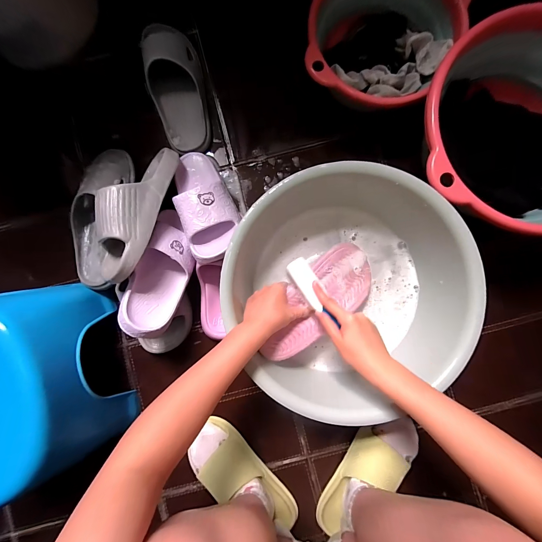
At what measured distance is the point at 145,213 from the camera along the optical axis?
43.0cm

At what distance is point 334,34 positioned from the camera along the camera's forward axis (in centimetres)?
52.4

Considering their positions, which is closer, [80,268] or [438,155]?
[438,155]

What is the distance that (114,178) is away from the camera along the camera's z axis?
0.506 meters

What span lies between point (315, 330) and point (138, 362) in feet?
1.241

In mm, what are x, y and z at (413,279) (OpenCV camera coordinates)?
(275, 15, 517)

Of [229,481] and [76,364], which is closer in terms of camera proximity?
[76,364]

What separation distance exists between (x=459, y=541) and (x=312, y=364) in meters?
0.320

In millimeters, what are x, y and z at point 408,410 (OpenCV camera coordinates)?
(174, 177, 341)

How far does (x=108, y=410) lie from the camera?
47.7 cm

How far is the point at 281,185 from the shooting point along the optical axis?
410 millimetres

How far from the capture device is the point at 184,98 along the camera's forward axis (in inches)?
21.26

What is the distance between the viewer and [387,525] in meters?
0.259

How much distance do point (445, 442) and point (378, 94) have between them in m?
0.538

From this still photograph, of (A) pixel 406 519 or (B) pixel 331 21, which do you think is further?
(B) pixel 331 21

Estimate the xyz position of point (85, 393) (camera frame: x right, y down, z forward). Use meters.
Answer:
(-0.289, 0.191, 0.419)

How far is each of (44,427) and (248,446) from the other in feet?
1.087

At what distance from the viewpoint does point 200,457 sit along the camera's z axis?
0.507 metres

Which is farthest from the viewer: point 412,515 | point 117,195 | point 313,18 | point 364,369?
point 313,18

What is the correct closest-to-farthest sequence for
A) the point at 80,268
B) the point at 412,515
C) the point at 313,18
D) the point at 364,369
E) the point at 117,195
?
the point at 412,515 < the point at 364,369 < the point at 117,195 < the point at 313,18 < the point at 80,268

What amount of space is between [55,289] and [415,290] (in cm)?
66.5

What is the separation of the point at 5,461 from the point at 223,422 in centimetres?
31.3

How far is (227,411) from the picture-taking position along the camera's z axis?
21.10 inches
